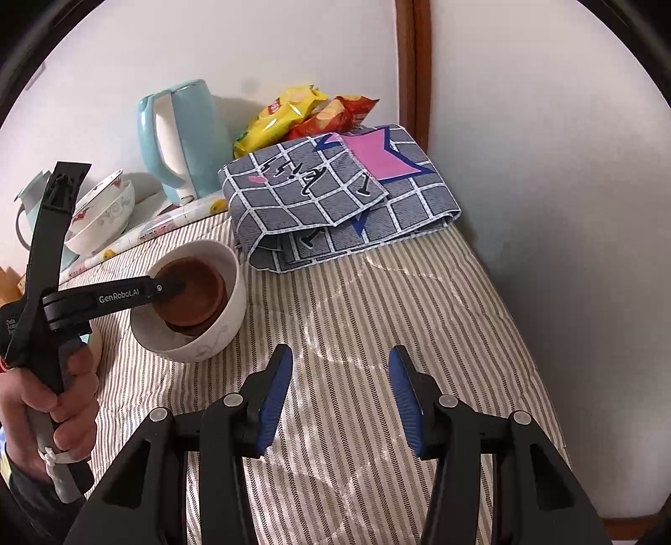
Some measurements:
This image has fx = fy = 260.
Out of the point at column 191, row 174 and the point at column 467, row 165, closest to the camera is the point at column 191, row 174.
The range from the camera to the point at column 415, row 423 is 2.8 inches.
The distance between the lens and the point at column 129, row 378 is 8.0 inches.
